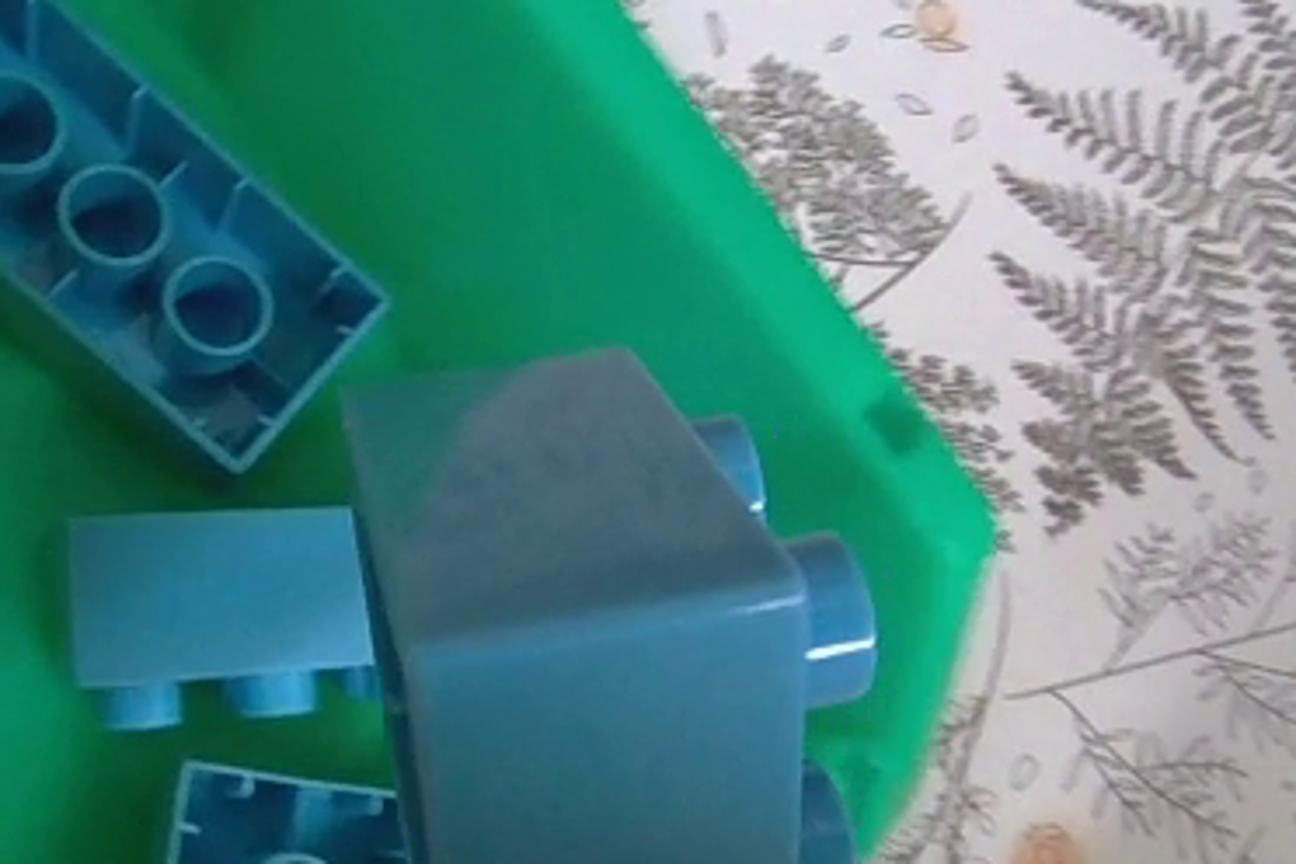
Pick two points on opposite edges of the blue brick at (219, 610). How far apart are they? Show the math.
Actual size ≈ 2.1 cm
Edges: (214, 514), (224, 695)
Size in the image = √((224 − 214)² + (695 − 514)²) = 181 px
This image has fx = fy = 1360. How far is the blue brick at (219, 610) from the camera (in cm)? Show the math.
Distance from the camera = focal length × actual size ÷ size in the image = 1360 × 2.1 ÷ 181 = 15.8 cm
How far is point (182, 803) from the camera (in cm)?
15.8
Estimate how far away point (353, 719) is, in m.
0.191
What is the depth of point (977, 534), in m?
0.149
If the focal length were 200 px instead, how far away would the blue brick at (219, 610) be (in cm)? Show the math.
Distance from the camera = focal length × actual size ÷ size in the image = 200 × 2.1 ÷ 181 = 2.3 cm
